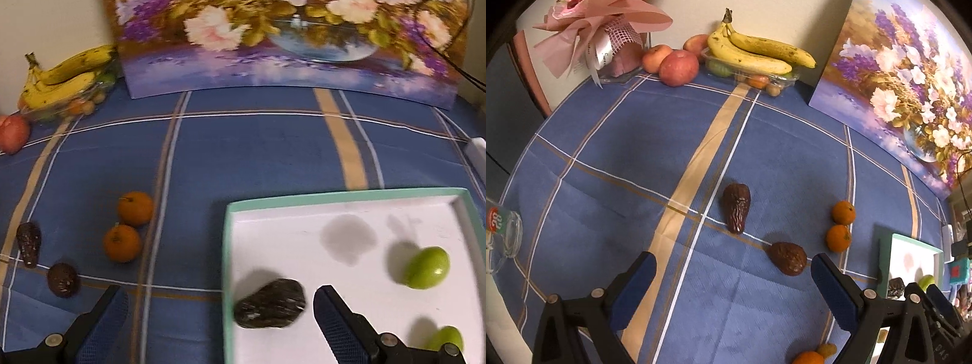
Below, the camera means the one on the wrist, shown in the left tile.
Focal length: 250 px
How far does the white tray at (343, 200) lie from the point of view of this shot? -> 21.2cm.
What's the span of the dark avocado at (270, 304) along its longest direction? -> 5.4cm.
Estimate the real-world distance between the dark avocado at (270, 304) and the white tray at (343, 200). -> 11.8cm.
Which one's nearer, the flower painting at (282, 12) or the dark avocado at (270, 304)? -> The dark avocado.
